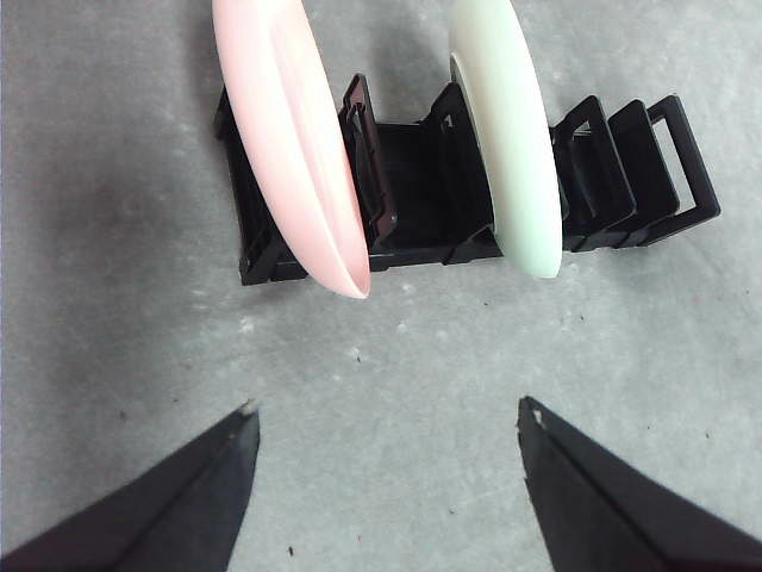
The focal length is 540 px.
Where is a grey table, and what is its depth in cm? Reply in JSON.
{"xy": [393, 358], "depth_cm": 38.3}
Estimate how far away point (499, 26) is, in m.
0.282
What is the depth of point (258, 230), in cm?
31.2
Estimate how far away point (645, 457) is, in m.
0.453
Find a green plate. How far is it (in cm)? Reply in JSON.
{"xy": [506, 131], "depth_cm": 28.8}
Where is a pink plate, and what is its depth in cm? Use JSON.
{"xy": [292, 143], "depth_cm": 21.5}
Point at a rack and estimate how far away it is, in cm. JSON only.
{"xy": [417, 203], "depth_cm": 41.8}
